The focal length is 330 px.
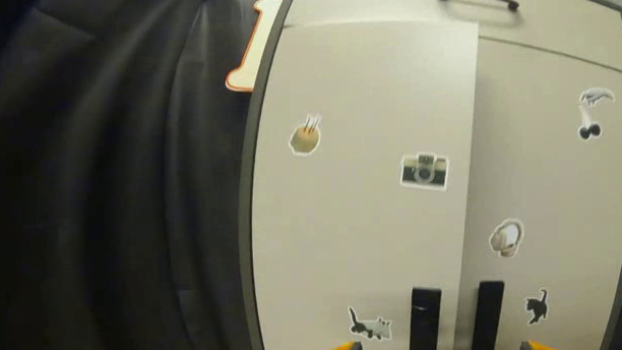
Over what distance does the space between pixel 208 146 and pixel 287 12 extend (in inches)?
20.31

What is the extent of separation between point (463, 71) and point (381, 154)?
130 millimetres

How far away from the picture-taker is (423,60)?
0.313 m

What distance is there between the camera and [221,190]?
0.853m

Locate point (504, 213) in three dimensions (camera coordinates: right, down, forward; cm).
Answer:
(21.6, 4.8, 31.7)

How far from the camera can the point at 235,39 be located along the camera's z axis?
32.98 inches

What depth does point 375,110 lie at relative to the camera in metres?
0.330

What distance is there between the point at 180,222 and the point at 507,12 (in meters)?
0.883

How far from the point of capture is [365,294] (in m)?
0.322

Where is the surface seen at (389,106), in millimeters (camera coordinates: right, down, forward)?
(77, -81, 324)

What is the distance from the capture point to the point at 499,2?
0.335 meters

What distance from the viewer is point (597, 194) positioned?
0.928 feet

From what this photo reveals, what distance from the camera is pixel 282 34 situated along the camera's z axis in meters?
0.403

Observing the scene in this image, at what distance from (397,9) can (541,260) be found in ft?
1.377

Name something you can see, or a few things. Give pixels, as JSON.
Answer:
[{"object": "shoe cabinet", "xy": [445, 221]}]
